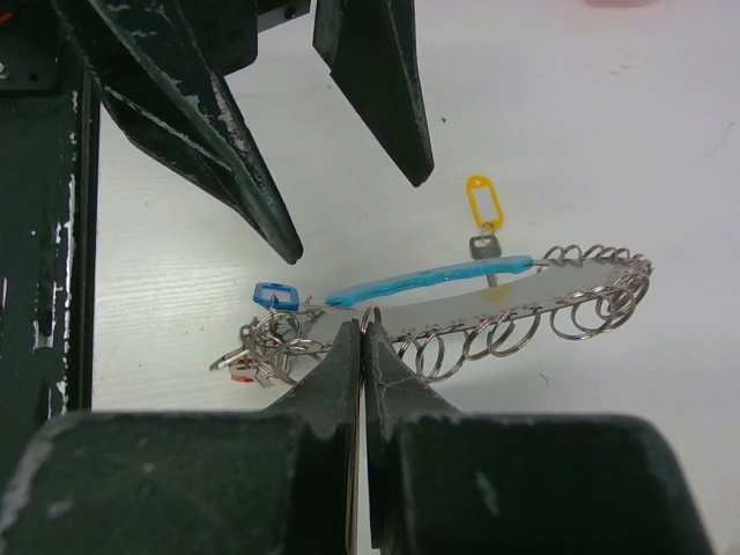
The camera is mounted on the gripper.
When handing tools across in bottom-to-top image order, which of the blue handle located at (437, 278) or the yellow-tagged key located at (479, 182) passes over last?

the yellow-tagged key

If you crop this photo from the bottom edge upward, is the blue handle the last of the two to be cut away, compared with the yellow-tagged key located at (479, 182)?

no

